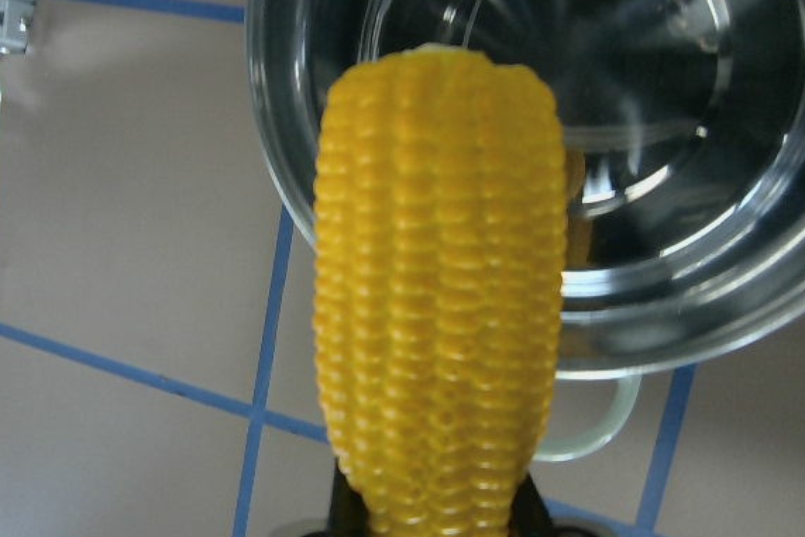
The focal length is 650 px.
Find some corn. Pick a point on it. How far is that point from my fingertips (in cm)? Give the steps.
Where the fingertips would meet: at (426, 490), depth: about 16.0 cm
Corn: at (443, 179), depth: about 11.3 cm
Forward = object depth - fingertip depth = 11.3 - 16.0 = -4.7 cm
Right of the fingertips: about -0.1 cm
Down from the fingertips: about -7.1 cm
Total distance = sqrt(forward^2 + right^2 + down^2) = sqrt((-4.7)^2 + (-0.1)^2 + (-7.1)^2) = 8.5 cm
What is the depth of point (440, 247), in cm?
11.4
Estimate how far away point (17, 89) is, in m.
0.458
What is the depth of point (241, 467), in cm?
43.2
